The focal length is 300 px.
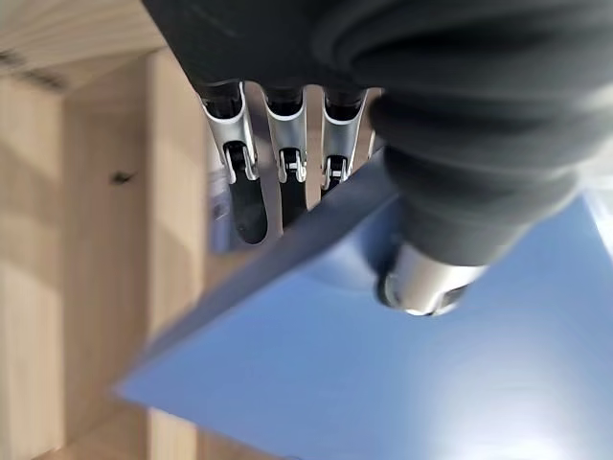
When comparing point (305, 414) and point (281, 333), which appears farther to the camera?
point (305, 414)

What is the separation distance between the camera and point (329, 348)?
0.407 feet

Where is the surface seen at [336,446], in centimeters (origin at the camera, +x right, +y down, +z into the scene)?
(1.3, 11.1, 16.7)

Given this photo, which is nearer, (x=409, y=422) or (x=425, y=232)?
(x=425, y=232)

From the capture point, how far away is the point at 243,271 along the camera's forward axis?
12.5cm

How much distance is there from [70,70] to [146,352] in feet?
1.911

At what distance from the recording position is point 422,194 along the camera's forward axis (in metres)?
0.066

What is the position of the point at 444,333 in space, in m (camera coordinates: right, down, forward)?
(0.056, 0.037, 0.128)

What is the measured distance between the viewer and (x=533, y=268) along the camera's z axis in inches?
4.24

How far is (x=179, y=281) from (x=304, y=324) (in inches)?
16.16

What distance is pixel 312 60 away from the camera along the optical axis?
0.219ft

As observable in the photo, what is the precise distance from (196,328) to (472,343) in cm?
11.5

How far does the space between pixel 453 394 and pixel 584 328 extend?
0.064 m

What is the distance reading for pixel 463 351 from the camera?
13.3cm

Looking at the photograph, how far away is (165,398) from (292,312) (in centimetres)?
8.0

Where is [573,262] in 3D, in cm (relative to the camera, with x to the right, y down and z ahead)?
(9.2, 0.5, 10.6)

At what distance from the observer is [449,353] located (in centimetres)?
13.4

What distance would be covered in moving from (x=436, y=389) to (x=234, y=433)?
10.6 centimetres

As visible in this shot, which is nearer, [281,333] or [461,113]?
[461,113]

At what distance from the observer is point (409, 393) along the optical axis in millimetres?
147

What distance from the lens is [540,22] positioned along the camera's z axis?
3.7 centimetres

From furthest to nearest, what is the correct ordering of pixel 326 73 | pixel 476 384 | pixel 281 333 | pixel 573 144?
1. pixel 476 384
2. pixel 281 333
3. pixel 326 73
4. pixel 573 144

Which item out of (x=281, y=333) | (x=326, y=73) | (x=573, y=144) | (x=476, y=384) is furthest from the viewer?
(x=476, y=384)
